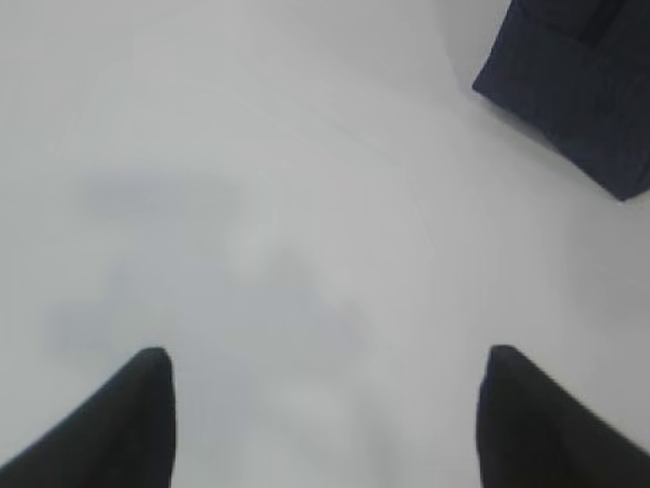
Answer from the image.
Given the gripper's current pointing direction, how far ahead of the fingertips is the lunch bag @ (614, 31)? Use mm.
About 262 mm.
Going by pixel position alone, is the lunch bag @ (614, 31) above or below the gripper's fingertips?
Above.
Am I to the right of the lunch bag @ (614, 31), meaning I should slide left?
No.
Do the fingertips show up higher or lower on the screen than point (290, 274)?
Lower.
